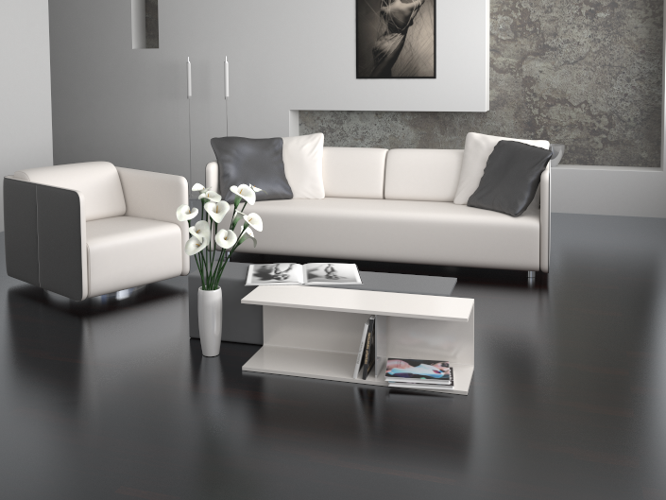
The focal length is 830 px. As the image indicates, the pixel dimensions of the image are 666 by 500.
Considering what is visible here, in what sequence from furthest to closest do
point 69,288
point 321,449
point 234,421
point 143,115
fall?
1. point 143,115
2. point 69,288
3. point 234,421
4. point 321,449

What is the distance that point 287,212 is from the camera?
18.0ft

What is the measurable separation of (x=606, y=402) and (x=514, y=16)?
4.78m

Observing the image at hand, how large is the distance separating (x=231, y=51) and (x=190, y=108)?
73 cm

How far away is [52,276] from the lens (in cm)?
472

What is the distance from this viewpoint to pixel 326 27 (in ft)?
25.0

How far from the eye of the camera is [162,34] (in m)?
8.12

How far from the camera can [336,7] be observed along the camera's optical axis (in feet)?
24.8

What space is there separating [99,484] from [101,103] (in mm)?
6355

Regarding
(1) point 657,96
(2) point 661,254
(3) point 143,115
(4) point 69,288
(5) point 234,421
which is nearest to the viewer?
(5) point 234,421

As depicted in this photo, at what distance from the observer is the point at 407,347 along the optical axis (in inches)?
151

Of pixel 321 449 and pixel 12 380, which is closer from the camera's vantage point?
pixel 321 449

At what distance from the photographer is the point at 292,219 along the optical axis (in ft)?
18.0

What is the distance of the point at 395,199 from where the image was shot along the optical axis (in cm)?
590

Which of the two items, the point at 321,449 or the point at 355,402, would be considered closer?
the point at 321,449

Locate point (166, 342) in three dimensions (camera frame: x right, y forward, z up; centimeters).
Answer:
(-81, 410, -44)

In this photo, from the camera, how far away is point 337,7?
7.55 meters

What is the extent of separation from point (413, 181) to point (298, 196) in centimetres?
81

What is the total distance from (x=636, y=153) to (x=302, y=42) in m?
3.14

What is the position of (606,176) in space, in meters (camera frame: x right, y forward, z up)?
(2.32, 7.22, 0.64)

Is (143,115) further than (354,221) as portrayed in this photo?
Yes

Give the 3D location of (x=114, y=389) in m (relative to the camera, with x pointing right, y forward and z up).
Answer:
(-0.91, 3.54, -0.57)

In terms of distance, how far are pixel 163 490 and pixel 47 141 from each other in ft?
16.4
